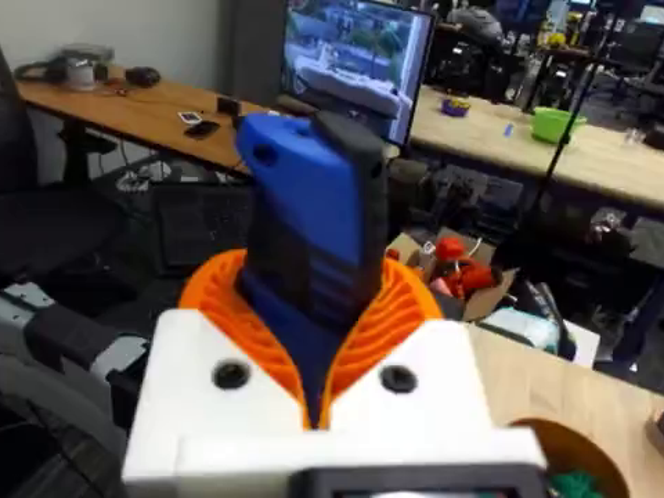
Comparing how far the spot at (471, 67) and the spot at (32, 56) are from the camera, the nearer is the spot at (32, 56).
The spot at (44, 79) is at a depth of 1.82 m.
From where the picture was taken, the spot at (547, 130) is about 2.44 m away.
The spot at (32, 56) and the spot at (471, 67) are 2.21 m apart.
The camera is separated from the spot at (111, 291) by 2.01 m.
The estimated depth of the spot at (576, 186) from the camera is 2.11 m.
